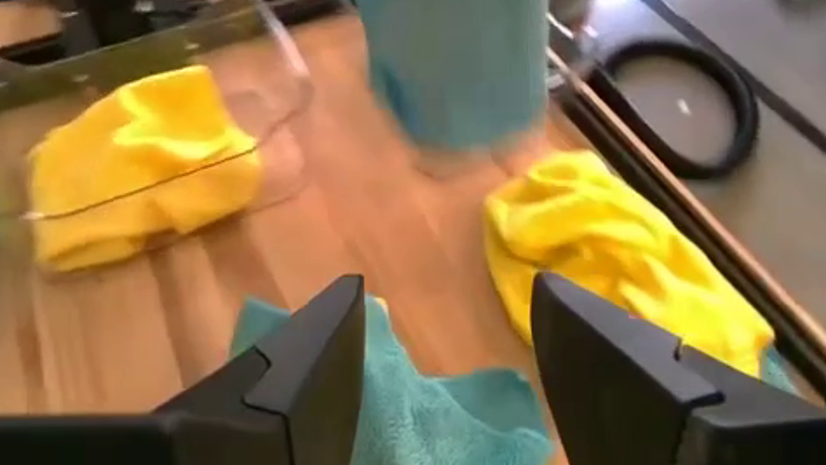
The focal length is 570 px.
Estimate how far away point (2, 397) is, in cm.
39.3
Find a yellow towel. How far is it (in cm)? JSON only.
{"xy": [157, 129], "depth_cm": 48.5}
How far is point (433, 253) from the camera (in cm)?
47.1
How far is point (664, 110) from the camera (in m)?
1.755
